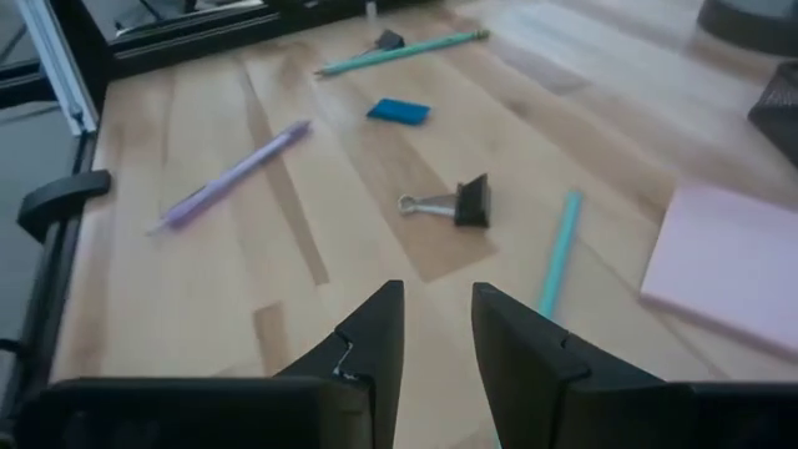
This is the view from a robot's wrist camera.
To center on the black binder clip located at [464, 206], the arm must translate right.
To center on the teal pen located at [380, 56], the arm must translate left.
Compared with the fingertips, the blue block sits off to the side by 7 mm to the left.
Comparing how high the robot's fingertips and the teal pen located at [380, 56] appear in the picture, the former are lower.
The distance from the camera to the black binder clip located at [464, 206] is 240 mm.
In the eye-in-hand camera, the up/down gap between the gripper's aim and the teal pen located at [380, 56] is 74 mm up.
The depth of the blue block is 321 mm.
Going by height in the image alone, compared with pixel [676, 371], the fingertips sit higher.
